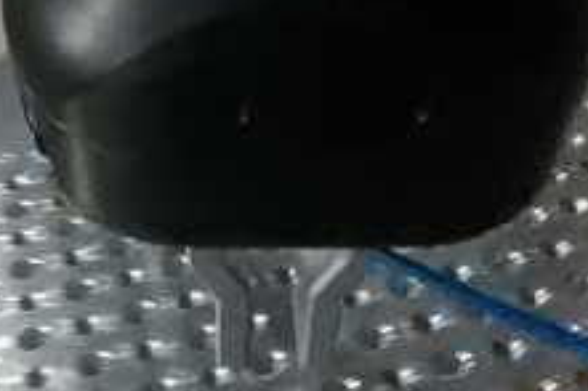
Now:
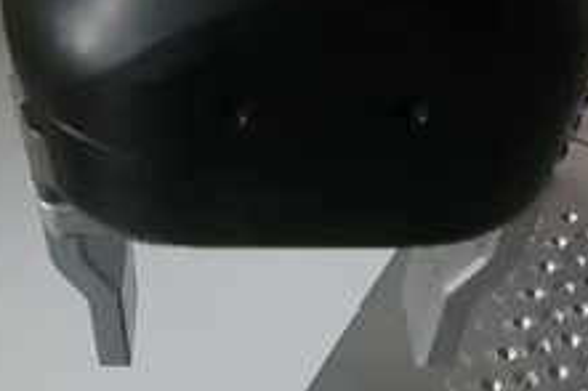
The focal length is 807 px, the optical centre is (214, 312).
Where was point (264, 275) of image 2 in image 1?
out of view
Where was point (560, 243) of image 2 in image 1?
out of view
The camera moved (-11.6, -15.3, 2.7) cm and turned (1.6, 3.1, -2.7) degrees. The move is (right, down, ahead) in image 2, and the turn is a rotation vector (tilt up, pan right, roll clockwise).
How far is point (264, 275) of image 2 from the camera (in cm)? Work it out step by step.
Match in image 1: out of view, so can't triangulate
Depth: about 37.4 cm
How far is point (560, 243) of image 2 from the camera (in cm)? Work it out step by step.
Match in image 1: out of view, so can't triangulate
Depth: about 37.9 cm
